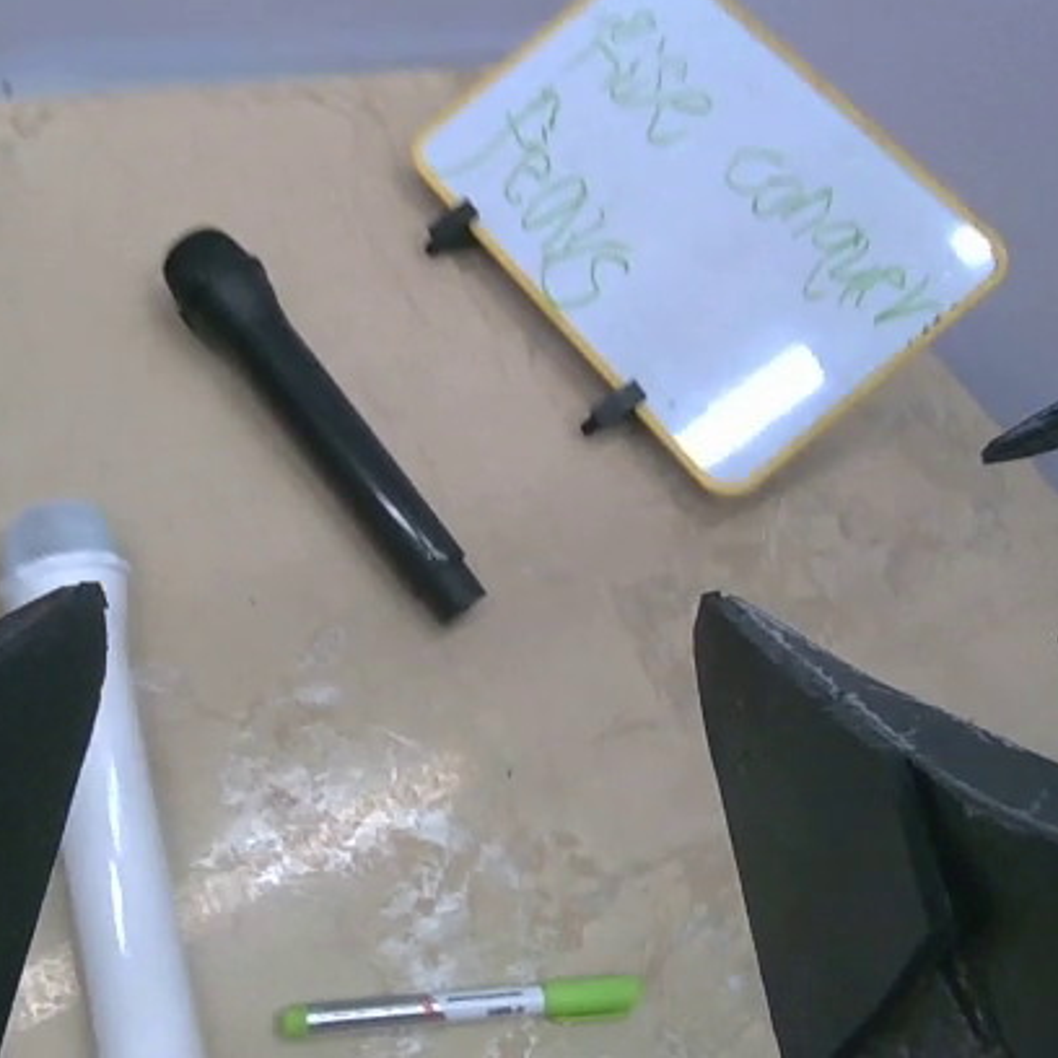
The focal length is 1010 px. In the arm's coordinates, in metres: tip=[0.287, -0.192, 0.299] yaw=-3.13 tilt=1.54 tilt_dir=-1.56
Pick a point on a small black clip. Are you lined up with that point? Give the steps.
Small black clip: pixel (621, 403)
Where the gripper would land if lowered straight down: (193, 988)
Offset right in the image ≈ 0.182 m
Offset up in the image ≈ 0.298 m
Image right, in the arm's axes = (cos(yaw), sin(yaw)) = (cos(-3.13), sin(-3.13)) = (-1.000, -0.012)
Image up, in the arm's axes = (-sin(yaw), cos(yaw)) = (0.012, -1.000)
Move = offset right * image right + offset up * image up = 0.182 * (-1.000, -0.012) + 0.298 * (0.012, -1.000) = (-0.178, -0.300) m
New position = tip + move = (0.287, -0.192) + (-0.178, -0.300) = (0.109, -0.492) m
Length of the move = sqrt((-0.178)^2 + (-0.300)^2) = 0.349 m
Lined up (within 0.02 m)? 0.349 >= 0.02, so no
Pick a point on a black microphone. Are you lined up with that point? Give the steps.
Black microphone: pixel (221, 291)
Where the gripper would land if lowered straight down: (193, 988)
Offset right in the image ≈ -0.038 m (measured in the arm's xy plane; from this camera angle, the point appears right of the landing spot)
Offset up in the image ≈ 0.297 m
Image right, in the arm's axes = (cos(yaw), sin(yaw)) = (cos(-3.13), sin(-3.13)) = (-1.000, -0.012)
Image up, in the arm's axes = (-sin(yaw), cos(yaw)) = (0.012, -1.000)
Move = offset right * image right + offset up * image up = -0.038 * (-1.000, -0.012) + 0.297 * (0.012, -1.000) = (0.042, -0.297) m
New position = tip + move = (0.287, -0.192) + (0.042, -0.297) = (0.329, -0.489) m
Length of the move = sqrt(0.042^2 + (-0.297)^2) = 0.300 m
Lined up (within 0.02 m)? 0.300 >= 0.02, so no
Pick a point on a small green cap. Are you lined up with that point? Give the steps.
Small green cap: pixel (291, 1020)
Where the gripper would land if lowered straight down: (193, 988)
Offset right in the image ≈ 0.037 m
Offset up in the image ≈ -0.003 m
Image right, in the arm's axes = (cos(yaw), sin(yaw)) = (cos(-3.13), sin(-3.13)) = (-1.000, -0.012)
Image up, in the arm's axes = (-sin(yaw), cos(yaw)) = (0.012, -1.000)
Move = offset right * image right + offset up * image up = 0.037 * (-1.000, -0.012) + (-0.003) * (0.012, -1.000) = (-0.037, 0.003) m
New position = tip + move = (0.287, -0.192) + (-0.037, 0.003) = (0.250, -0.189) m
Length of the move = sqrt((-0.037)^2 + 0.003^2) = 0.037 m
Lined up (within 0.02 m)? 0.037 >= 0.02, so no
